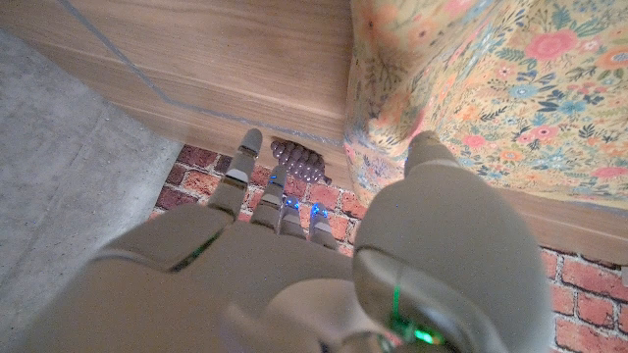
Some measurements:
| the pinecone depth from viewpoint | 17 inches |
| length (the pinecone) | 5 inches |
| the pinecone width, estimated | 2 inches |
